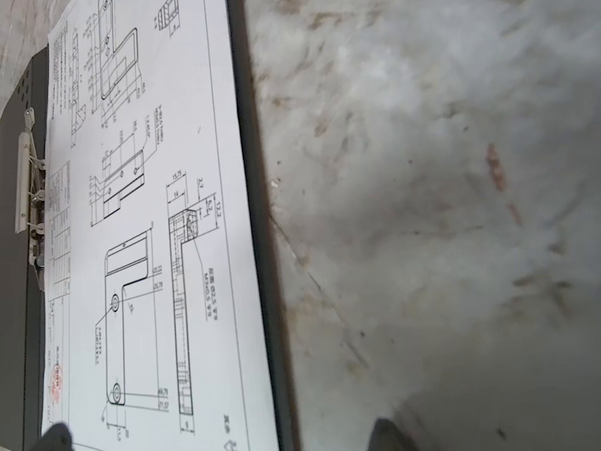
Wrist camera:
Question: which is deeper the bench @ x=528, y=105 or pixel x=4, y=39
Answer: Pixel x=4, y=39 is farther.

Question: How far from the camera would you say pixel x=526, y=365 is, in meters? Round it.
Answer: Roughly 0.09m.

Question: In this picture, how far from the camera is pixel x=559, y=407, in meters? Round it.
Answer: The depth is 0.08m.

